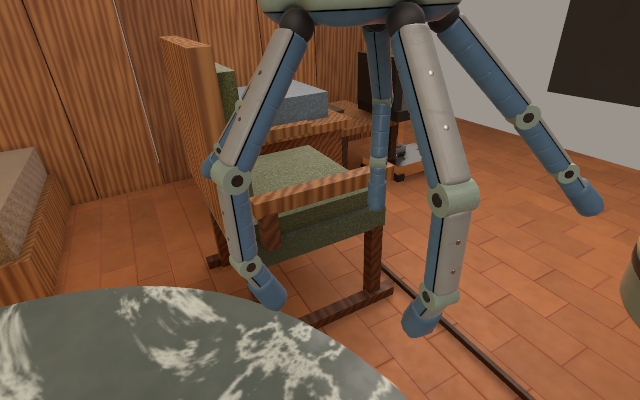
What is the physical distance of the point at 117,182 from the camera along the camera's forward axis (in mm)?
2857

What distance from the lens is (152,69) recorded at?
2.654 meters

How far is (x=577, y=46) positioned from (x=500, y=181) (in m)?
3.467

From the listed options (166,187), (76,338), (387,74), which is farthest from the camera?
(166,187)

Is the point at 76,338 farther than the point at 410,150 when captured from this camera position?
No

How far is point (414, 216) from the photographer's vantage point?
7.928 ft

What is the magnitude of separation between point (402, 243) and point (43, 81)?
2.583 metres

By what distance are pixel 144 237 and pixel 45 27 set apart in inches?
58.23

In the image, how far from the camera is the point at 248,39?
9.474ft

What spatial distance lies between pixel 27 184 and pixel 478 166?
3274 millimetres

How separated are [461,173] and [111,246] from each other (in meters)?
2.553

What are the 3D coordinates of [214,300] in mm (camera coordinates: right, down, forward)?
(-193, 184, 652)

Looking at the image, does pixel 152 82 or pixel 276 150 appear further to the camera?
pixel 152 82

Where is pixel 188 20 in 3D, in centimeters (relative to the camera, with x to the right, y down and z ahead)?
(-97.2, -132.7, 263.6)

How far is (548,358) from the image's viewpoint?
1.433 metres

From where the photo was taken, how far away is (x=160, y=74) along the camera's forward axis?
8.831ft

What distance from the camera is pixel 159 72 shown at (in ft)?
8.803

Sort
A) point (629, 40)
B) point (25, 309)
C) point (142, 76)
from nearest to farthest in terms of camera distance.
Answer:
point (25, 309) → point (142, 76) → point (629, 40)

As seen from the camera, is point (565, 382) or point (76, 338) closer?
point (76, 338)

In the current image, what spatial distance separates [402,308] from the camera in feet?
5.574

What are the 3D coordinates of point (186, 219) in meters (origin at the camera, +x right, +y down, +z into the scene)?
(-0.941, 0.137, 2.512)

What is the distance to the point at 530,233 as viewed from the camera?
2.187 metres

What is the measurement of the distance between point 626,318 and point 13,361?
84.00 inches
